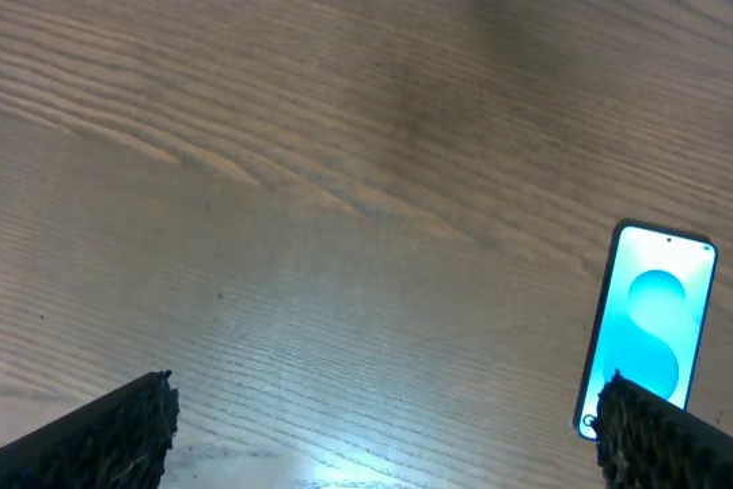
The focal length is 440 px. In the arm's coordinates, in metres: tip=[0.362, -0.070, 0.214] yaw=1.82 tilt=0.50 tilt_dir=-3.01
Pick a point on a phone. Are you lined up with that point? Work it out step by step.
Phone: at (653, 299)
Spot straight below the gripper: (369, 306)
Gap right in the image ≈ 0.204 m
Gap up in the image ≈ 0.006 m
Image right, in the arm's axes = (cos(yaw), sin(yaw)) = (cos(1.82), sin(1.82)) = (-0.247, 0.969)
Image up, in the arm's axes = (-sin(yaw), cos(yaw)) = (-0.969, -0.247)
Move = gap right · image right + gap up · image up = 0.204 · (-0.247, 0.969) + 0.006 · (-0.969, -0.247) = (-0.056, 0.196) m
Target = tip + move = (0.362, -0.070) + (-0.056, 0.196) = (0.306, 0.126) m
Length of the move = √((-0.056)² + 0.196²) = 0.204 m
Lined up (within 0.02 m)? 0.204 ≥ 0.02, so no
